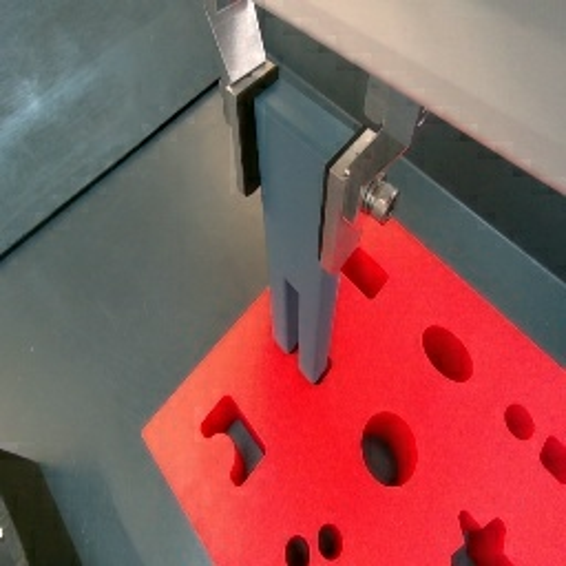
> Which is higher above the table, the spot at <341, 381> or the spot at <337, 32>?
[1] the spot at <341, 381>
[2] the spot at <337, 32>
2
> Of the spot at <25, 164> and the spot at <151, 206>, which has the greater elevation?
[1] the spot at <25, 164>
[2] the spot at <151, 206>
1
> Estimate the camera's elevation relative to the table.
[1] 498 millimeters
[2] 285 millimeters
2
